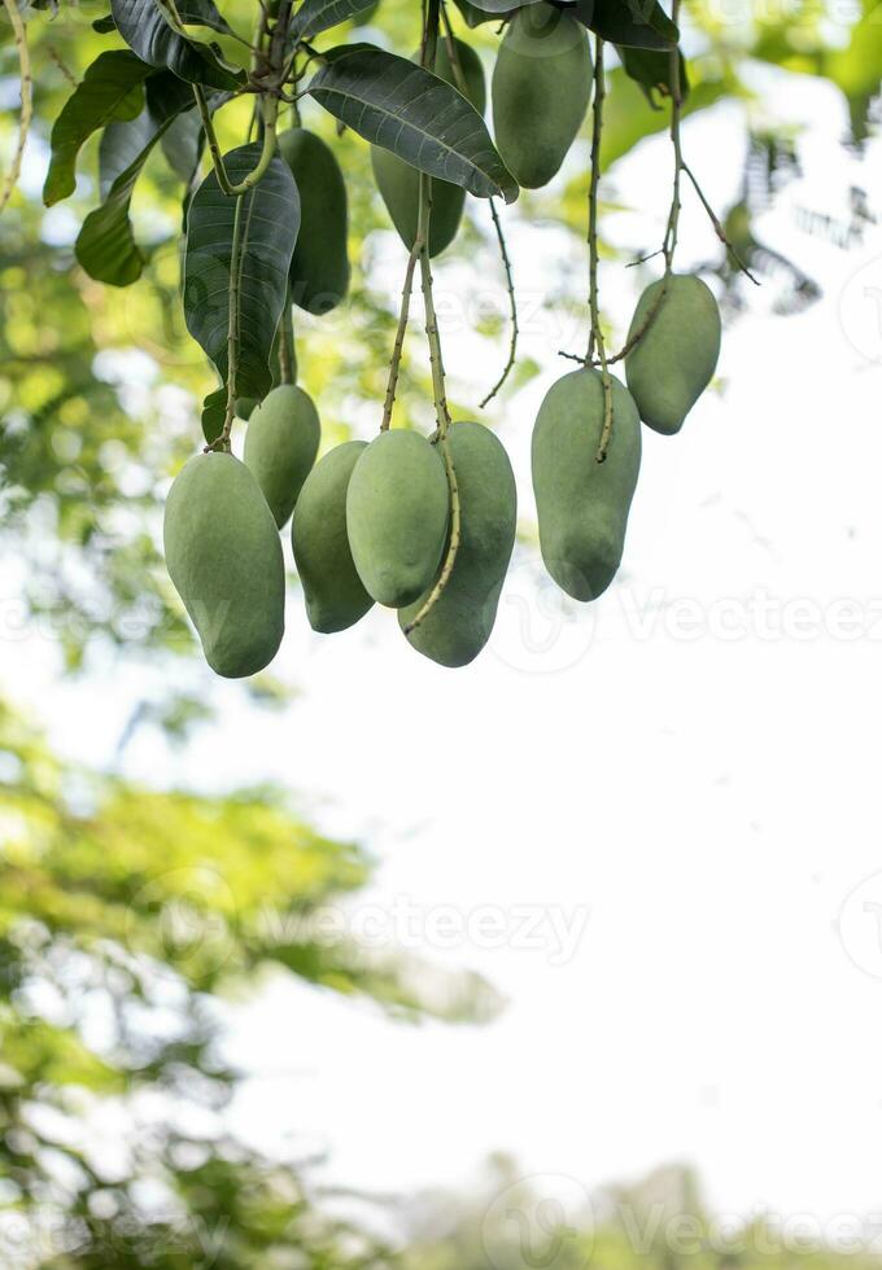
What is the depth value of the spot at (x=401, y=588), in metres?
approximately 0.968 m
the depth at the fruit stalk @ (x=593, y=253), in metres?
approximately 1.053 m
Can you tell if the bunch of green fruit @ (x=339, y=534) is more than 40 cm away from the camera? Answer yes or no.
yes
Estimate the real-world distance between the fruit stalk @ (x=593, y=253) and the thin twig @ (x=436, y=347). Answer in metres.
approximately 0.103 m
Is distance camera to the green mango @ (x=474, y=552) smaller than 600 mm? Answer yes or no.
no
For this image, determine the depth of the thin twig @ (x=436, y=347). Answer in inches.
approximately 40.1 in
